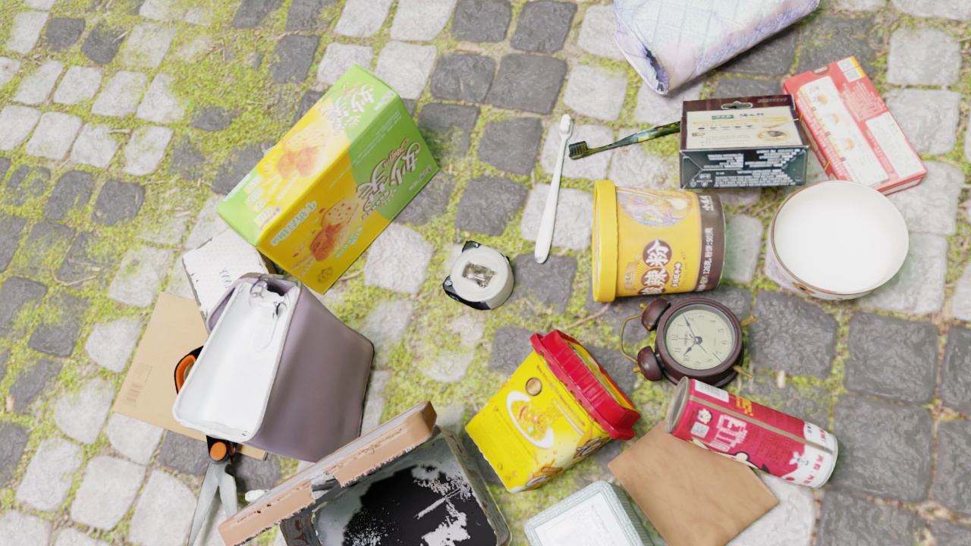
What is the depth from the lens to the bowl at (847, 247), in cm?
65.0
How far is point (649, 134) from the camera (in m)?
0.757
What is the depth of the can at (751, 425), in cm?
60.2
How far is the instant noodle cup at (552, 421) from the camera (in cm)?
63.8
